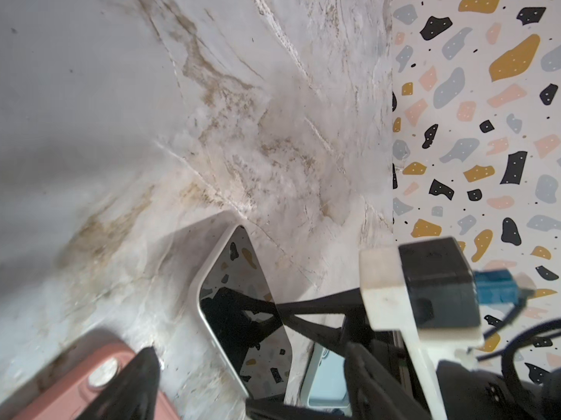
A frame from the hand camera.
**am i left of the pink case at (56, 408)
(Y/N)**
N

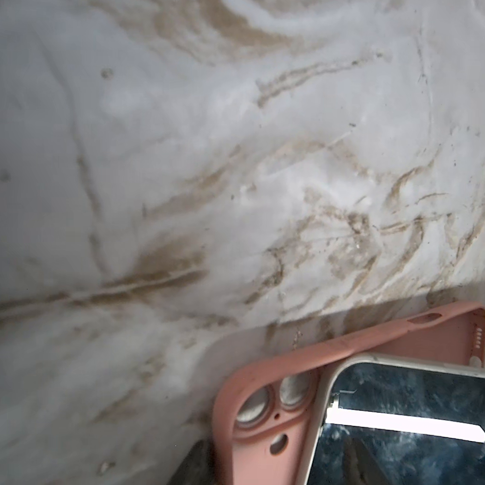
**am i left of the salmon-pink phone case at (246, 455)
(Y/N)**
N

